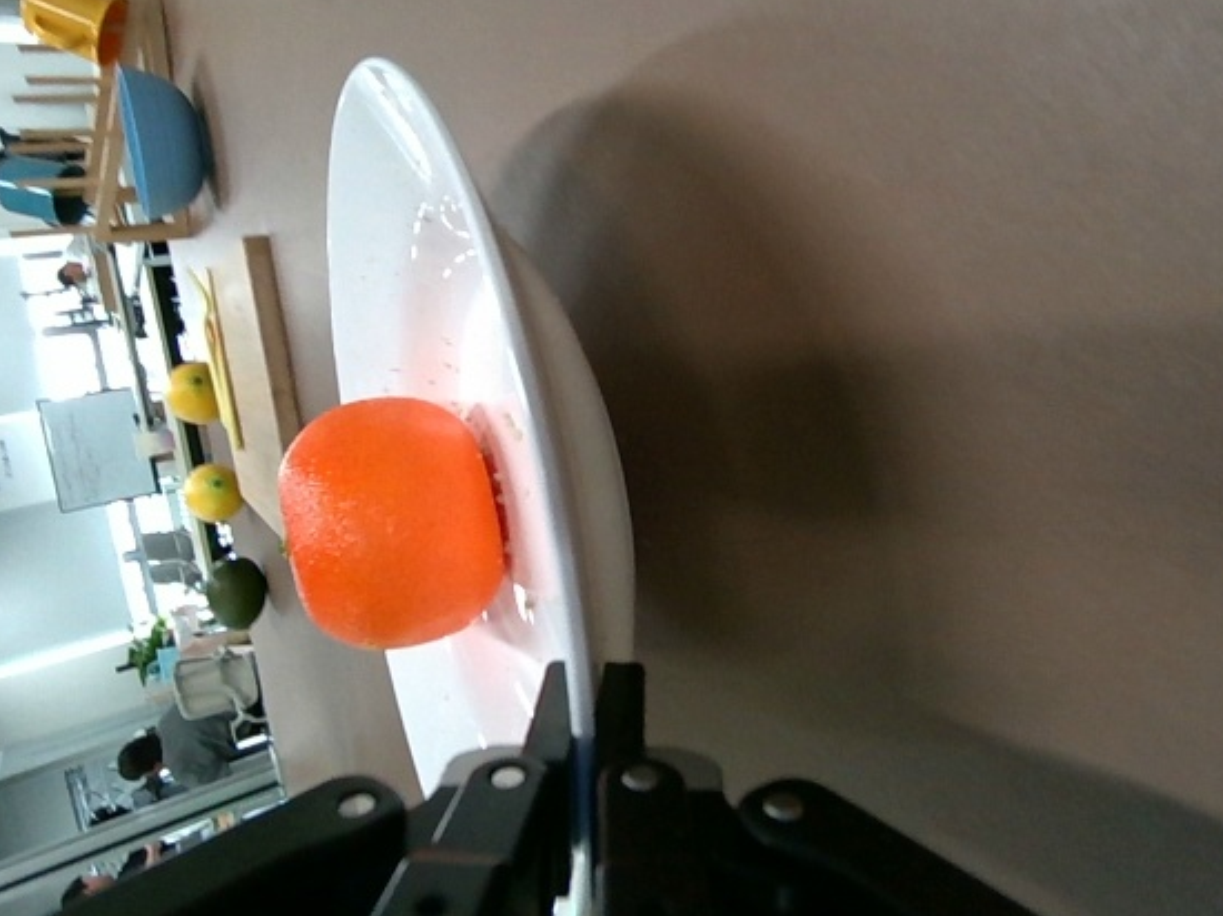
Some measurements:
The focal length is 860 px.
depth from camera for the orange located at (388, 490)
around 21.8 centimeters

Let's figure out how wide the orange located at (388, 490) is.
around 5.4 centimeters

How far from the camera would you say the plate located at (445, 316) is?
around 25.1 centimeters

